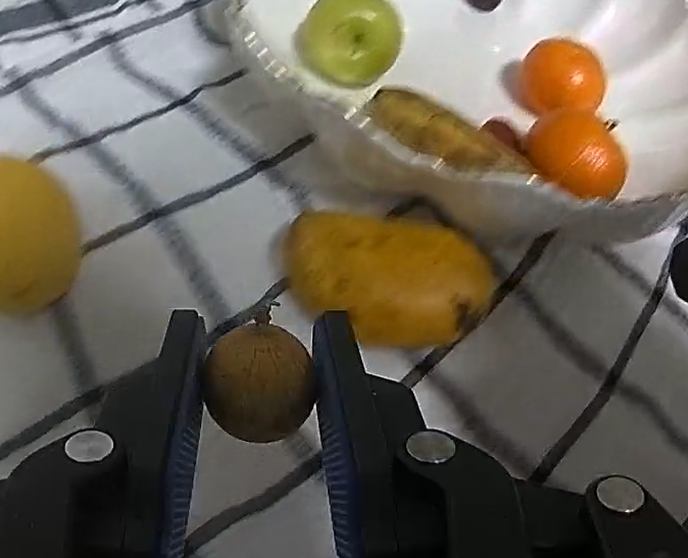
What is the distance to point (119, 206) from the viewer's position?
0.828 feet

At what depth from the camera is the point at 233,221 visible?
0.256 m

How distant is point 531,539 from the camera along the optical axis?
7.1 cm

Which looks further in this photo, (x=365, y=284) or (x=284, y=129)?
(x=284, y=129)

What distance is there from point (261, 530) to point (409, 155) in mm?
130

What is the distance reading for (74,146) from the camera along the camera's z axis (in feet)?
0.881

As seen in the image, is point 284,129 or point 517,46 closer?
point 284,129

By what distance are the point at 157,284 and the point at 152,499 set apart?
0.172 meters

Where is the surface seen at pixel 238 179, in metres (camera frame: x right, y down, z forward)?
(-0.046, -0.044, 0.271)

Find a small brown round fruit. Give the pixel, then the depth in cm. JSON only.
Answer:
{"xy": [257, 389], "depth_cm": 10.7}

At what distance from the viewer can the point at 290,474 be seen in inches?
7.83

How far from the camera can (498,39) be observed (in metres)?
0.355

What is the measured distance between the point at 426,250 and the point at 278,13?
155mm

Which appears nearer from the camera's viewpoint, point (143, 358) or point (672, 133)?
point (143, 358)

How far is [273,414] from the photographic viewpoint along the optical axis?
4.26 inches

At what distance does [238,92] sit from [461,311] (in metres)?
0.170

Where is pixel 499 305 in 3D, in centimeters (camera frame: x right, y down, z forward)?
(6.3, 1.2, 24.8)

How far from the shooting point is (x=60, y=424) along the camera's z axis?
0.640 ft
